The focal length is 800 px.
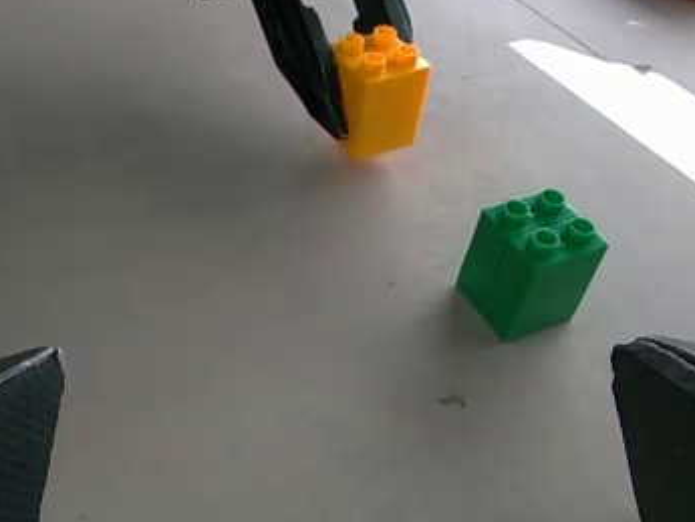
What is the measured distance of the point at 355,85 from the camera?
30.9cm

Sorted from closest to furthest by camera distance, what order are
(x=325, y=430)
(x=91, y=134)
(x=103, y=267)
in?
(x=325, y=430)
(x=103, y=267)
(x=91, y=134)

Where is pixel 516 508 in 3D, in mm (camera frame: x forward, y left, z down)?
(231, -48, 72)

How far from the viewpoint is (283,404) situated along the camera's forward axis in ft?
0.802

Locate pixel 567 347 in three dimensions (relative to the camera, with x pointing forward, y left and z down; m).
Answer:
(0.280, -0.075, 0.030)

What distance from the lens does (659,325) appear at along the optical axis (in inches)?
11.56

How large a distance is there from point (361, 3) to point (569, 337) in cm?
16.3

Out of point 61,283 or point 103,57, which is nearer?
point 61,283

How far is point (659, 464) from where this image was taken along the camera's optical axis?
0.090 meters

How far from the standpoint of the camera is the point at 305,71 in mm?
314

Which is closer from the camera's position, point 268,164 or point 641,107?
point 268,164

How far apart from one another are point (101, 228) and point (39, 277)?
3.1 cm

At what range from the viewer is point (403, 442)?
242mm

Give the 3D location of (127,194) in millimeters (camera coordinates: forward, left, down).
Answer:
(301, 85, -26)

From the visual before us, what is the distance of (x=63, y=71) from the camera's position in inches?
13.83

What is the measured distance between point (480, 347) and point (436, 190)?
8.2cm

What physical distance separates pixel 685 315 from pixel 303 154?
0.160 m

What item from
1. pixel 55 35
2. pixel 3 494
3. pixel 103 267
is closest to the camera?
pixel 3 494

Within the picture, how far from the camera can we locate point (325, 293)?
0.281 m

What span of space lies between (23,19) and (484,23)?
0.792 feet

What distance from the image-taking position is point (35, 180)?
0.300 metres
